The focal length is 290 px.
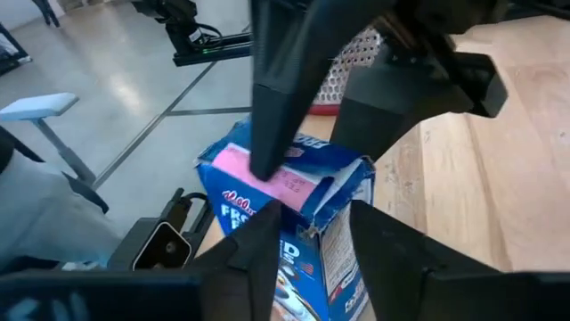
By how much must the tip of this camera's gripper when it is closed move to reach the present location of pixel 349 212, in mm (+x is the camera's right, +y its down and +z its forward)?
(14, 1, 1)

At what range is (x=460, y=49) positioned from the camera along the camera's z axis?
0.38 m

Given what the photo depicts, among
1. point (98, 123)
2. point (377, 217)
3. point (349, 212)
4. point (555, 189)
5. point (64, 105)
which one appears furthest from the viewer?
point (98, 123)

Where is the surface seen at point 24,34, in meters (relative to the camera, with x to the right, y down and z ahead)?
(-3.911, -1.895, 4.260)

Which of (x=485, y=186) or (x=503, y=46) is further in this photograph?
(x=503, y=46)

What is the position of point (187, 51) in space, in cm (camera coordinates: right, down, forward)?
(-19.9, -22.2, 57.8)

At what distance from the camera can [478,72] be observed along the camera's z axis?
0.14m

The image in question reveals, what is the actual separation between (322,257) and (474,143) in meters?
0.23

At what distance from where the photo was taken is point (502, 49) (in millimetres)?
356

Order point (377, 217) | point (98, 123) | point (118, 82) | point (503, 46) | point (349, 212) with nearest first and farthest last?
1. point (377, 217)
2. point (349, 212)
3. point (503, 46)
4. point (98, 123)
5. point (118, 82)

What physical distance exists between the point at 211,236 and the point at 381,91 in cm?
19.5

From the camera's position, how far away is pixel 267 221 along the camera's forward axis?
0.275ft

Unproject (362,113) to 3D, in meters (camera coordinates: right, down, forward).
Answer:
(0.038, -0.024, 0.144)

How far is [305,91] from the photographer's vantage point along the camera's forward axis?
0.10 metres

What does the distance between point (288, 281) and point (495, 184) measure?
0.19 meters

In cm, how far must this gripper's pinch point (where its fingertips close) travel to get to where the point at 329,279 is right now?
3.1

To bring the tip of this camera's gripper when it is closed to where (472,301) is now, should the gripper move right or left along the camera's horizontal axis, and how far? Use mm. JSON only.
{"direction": "right", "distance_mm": 19}

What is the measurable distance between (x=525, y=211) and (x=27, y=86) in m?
4.83

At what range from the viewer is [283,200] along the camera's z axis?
0.351 ft

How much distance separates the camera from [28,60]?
158.88 inches

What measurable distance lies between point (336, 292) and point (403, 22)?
0.391 feet

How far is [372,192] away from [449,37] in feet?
0.25

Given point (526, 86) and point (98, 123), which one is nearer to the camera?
point (526, 86)

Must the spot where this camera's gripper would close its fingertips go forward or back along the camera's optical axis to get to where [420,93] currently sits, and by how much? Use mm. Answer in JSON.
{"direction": "forward", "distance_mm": 18}

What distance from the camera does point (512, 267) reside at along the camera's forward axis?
0.18 metres

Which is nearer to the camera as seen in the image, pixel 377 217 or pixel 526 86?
pixel 377 217

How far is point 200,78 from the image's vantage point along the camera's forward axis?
267.9 centimetres
